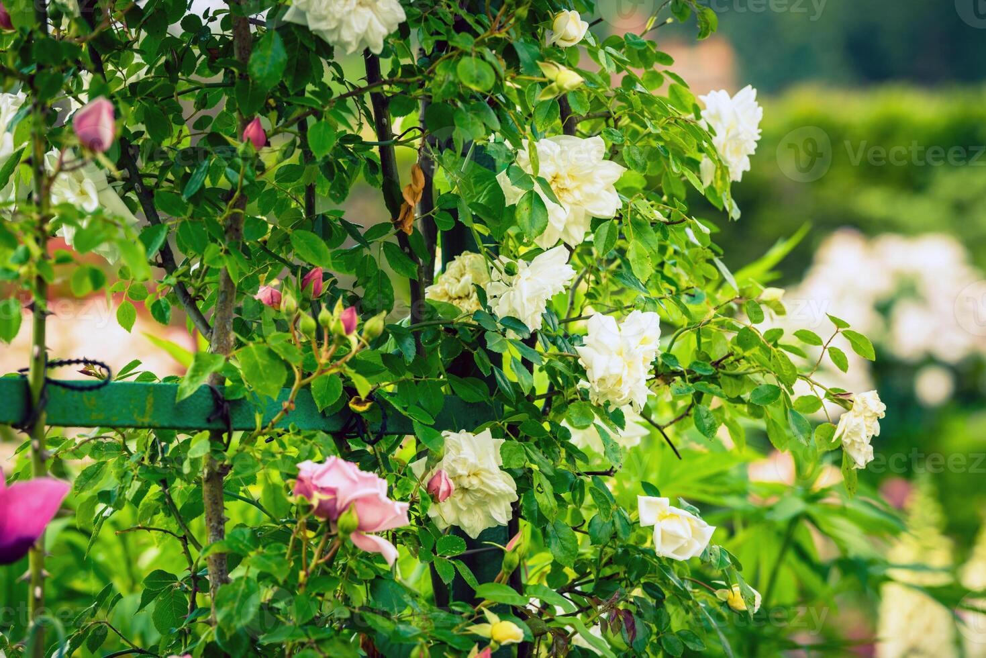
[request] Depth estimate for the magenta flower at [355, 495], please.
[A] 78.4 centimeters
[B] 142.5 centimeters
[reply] [A]
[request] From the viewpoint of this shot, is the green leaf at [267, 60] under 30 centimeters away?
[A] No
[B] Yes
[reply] [A]
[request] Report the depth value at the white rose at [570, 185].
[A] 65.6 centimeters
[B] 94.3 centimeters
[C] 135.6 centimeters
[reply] [B]
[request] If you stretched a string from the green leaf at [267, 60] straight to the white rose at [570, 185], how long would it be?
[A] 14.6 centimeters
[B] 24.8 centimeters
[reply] [B]
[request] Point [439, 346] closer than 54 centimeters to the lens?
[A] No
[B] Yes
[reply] [A]
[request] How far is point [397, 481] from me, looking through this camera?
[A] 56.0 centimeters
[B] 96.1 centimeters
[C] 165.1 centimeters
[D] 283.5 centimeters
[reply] [B]
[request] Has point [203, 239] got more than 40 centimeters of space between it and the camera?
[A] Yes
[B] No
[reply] [A]
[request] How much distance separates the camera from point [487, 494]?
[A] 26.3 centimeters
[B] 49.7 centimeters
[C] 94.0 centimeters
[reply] [C]
